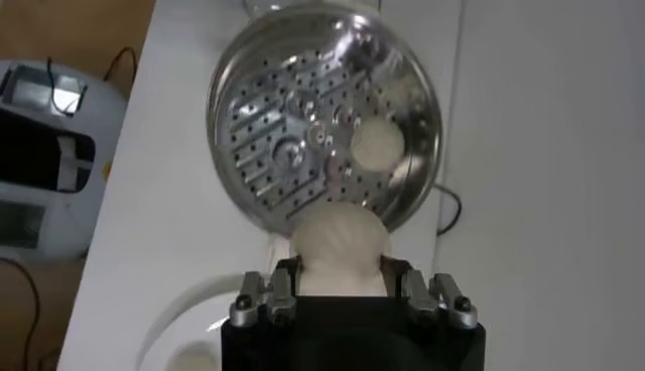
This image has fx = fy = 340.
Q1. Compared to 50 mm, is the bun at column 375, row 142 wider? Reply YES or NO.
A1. YES

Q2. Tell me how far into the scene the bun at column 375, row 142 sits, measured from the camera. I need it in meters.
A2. The bun at column 375, row 142 sits about 0.452 m away.

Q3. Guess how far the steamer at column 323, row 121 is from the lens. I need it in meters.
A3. Close to 0.466 m.

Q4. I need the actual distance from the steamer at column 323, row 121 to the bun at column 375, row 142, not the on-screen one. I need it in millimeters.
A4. Around 79 mm.

